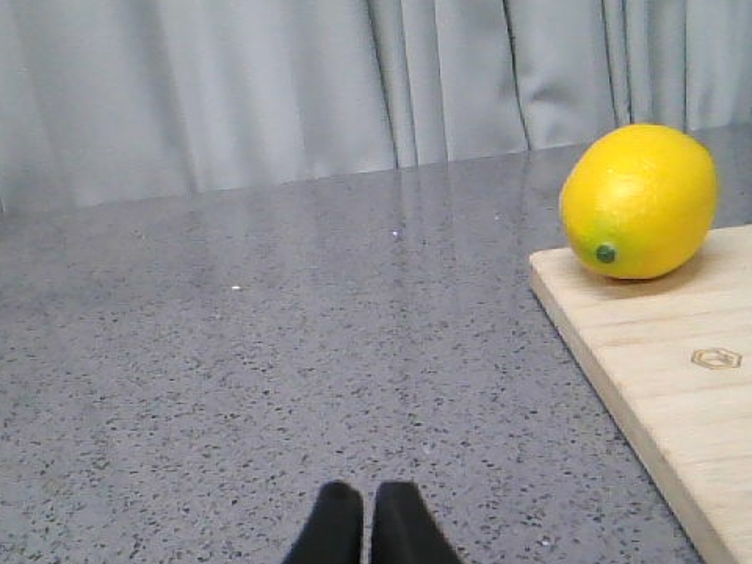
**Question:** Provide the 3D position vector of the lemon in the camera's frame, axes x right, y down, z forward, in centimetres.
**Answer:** 11.3, -5.0, 32.6

